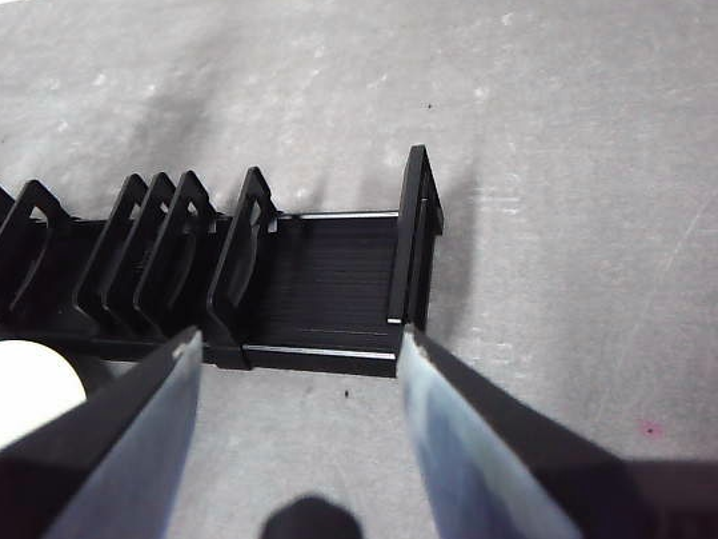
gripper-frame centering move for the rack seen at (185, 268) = 8.0 centimetres left, 10.5 centimetres down
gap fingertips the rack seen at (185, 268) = 29.1 centimetres
